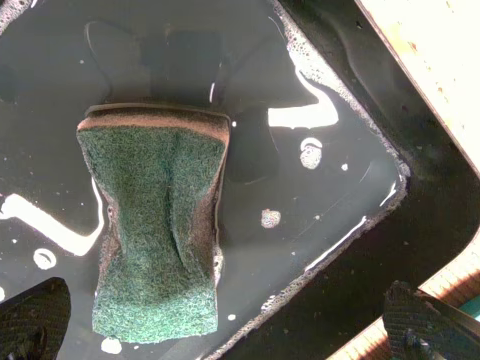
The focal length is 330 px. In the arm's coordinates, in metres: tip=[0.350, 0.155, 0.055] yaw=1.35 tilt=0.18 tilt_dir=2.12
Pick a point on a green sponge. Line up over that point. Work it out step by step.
Green sponge: pixel (157, 220)
Spot straight below the gripper: (213, 233)
Offset right in the picture ≈ -0.021 m
Offset up in the picture ≈ 0.011 m
Picture right, in the arm's axes = (cos(yaw), sin(yaw)) = (cos(1.35), sin(1.35)) = (0.219, 0.976)
Picture up, in the arm's axes = (-sin(yaw), cos(yaw)) = (-0.976, 0.219)
Move = offset right × picture right + offset up × picture up = -0.021 × (0.219, 0.976) + 0.011 × (-0.976, 0.219) = (-0.015, -0.018) m
Target = tip + move = (0.350, 0.155) + (-0.015, -0.018) = (0.335, 0.137) m
Distance to move = √((-0.015)² + (-0.018)²) = 0.023 m
Lined up already (within 0.02 m)? 0.023 ≥ 0.02, so no
